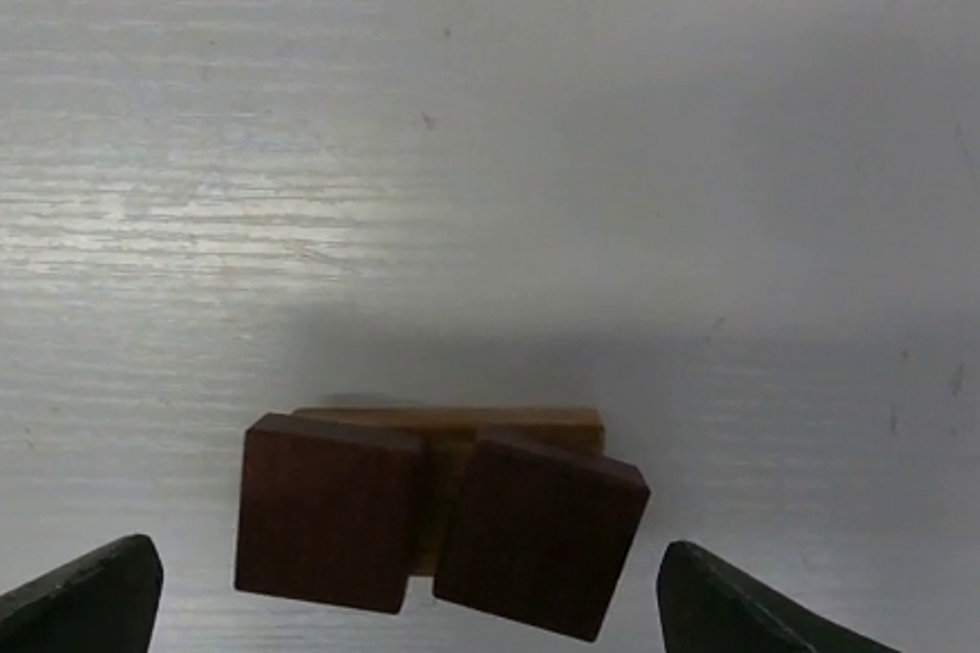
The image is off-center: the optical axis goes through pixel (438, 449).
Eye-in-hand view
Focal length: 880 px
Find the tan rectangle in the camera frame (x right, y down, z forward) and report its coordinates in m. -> (0.002, -0.004, 0.163)
